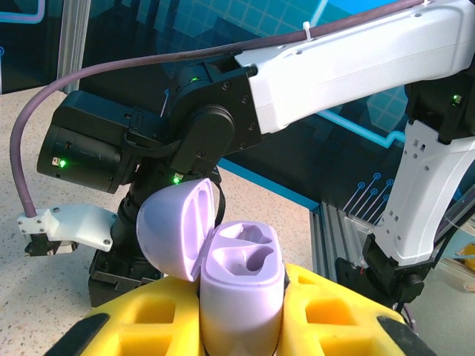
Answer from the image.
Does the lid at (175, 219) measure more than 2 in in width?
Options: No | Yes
No

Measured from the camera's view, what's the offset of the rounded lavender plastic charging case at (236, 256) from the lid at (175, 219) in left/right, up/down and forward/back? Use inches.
0.6 in right, 0.4 in down, 0.2 in forward

